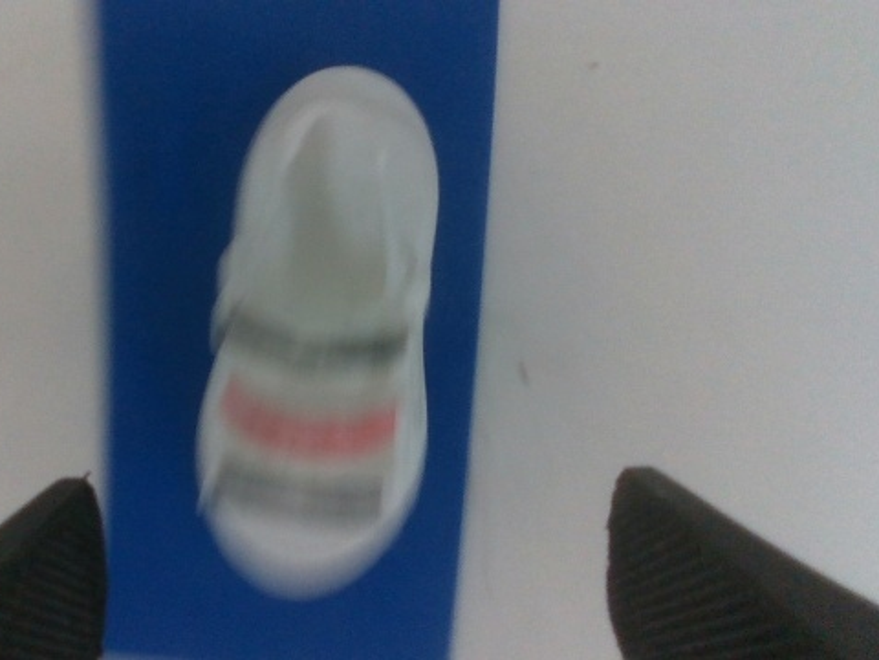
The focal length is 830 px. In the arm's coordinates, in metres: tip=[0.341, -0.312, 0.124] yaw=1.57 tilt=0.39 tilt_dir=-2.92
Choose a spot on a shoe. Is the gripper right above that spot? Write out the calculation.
Shoe: pixel (273, 466)
Spot straight below the gripper: (380, 441)
Offset right in the picture ≈ -0.028 m
Offset up in the picture ≈ -0.005 m
Picture right, in the arm's axes = (cos(yaw), sin(yaw)) = (cos(1.57), sin(1.57)) = (0.001, 1.000)
Picture up, in the arm's axes = (-sin(yaw), cos(yaw)) = (-1.000, 0.001)
Move = offset right × picture right + offset up × picture up = -0.028 × (0.001, 1.000) + (-0.005) × (-1.000, 0.001) = (0.005, -0.028) m
Goal = tip + move = (0.341, -0.312) + (0.005, -0.028) = (0.346, -0.340) m
Length of the move = √(0.005² + (-0.028)²) = 0.028 m
Lined up (within 0.02 m)? 0.028 ≥ 0.02, so no
